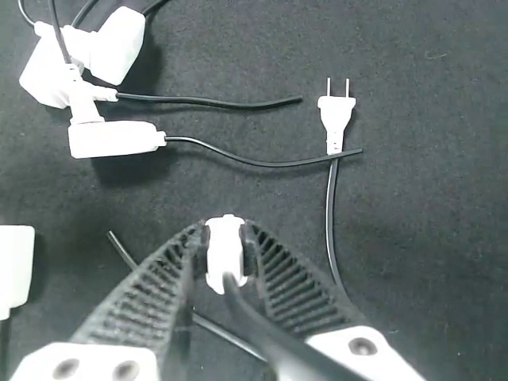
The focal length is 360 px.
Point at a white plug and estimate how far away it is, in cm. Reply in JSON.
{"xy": [225, 266], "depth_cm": 11.7}
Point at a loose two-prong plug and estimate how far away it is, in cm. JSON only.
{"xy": [335, 111], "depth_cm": 24.3}
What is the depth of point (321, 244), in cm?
22.5
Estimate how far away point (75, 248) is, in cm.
23.3
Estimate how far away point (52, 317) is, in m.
0.22
